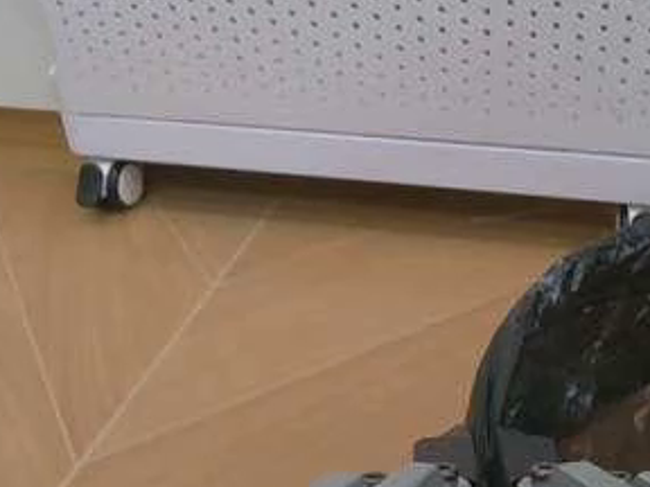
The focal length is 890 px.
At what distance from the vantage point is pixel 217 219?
0.843 m

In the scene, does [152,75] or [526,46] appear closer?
[526,46]

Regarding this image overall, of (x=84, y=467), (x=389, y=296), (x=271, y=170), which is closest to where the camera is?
(x=84, y=467)

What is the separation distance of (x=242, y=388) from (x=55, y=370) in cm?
14.7

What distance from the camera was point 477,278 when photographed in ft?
2.381

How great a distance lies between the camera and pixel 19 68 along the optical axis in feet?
2.887

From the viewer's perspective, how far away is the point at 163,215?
33.75 inches

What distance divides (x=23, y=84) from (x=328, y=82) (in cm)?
33.4

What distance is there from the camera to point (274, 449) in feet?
1.957

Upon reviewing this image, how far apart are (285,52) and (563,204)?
0.288m

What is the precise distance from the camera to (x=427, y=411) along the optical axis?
1.993 feet

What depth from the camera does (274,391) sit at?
0.643 metres

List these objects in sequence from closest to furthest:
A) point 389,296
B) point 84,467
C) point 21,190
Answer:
point 84,467 → point 389,296 → point 21,190

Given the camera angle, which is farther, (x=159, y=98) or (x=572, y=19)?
(x=159, y=98)

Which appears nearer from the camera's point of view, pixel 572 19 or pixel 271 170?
pixel 572 19

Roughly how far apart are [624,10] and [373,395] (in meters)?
0.324

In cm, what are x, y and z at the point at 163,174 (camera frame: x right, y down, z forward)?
(-16.0, -6.9, 92.4)

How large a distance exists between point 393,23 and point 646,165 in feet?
0.730

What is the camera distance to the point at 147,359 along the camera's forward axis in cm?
68.7

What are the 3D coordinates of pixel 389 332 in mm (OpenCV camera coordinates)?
(50, 68, 683)

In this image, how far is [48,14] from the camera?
2.542 ft

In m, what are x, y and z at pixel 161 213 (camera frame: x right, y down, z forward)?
(-0.151, -0.029, 0.862)

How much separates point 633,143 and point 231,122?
0.335m
